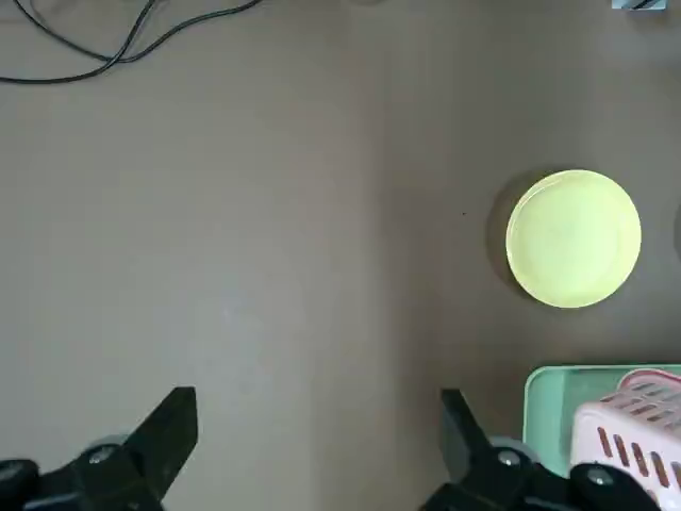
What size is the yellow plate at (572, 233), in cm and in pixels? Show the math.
True size ~ 18.5 cm
Edge pixels: (574, 170), (574, 307)
Size in pixels = 307 - 170 = 137 px
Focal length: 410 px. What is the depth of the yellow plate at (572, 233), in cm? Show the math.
Depth = focal length * true size / size in pixels = 410 * 18.5 / 137 = 55.4 cm
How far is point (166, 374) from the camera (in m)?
0.57
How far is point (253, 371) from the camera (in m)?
0.57
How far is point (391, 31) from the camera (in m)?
0.54
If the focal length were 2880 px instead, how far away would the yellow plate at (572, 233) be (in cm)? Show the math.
Depth = focal length * true size / size in pixels = 2880 * 18.5 / 137 = 388.9 cm
